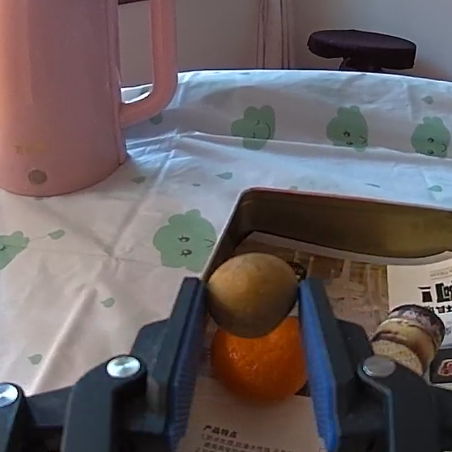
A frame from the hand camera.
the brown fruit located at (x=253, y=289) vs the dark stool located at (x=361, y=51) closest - the brown fruit
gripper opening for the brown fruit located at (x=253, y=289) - 2.5 centimeters
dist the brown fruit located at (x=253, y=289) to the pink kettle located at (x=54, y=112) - 27.0 centimeters
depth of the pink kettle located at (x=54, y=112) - 30.7 centimeters
